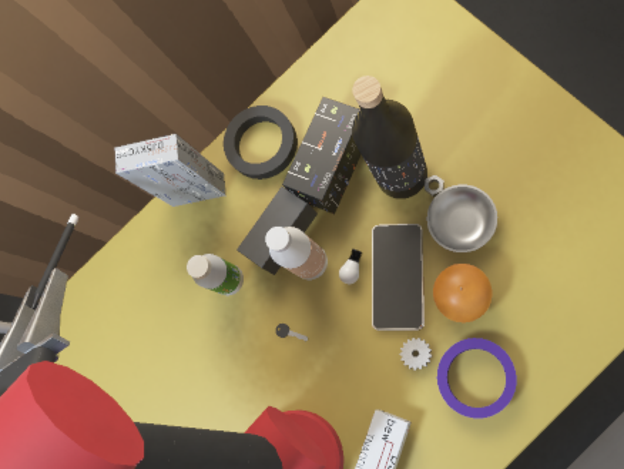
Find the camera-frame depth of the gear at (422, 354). 37.1 inches
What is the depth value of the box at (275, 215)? 38.8 inches
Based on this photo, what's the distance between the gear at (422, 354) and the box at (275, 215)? 10.9 inches
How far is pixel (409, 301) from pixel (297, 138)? 12.0 inches
